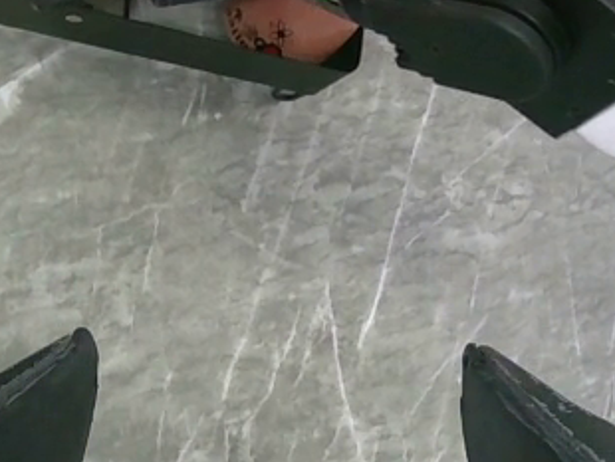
sensor-to-spot at [173, 429] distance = 45.4 centimeters
distance from camera to the spot at [580, 36] = 20.3 centimeters
the spot at [203, 371] ↔ the spot at [580, 36] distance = 32.3 centimeters
the spot at [477, 429] depth value = 13.2 centimeters
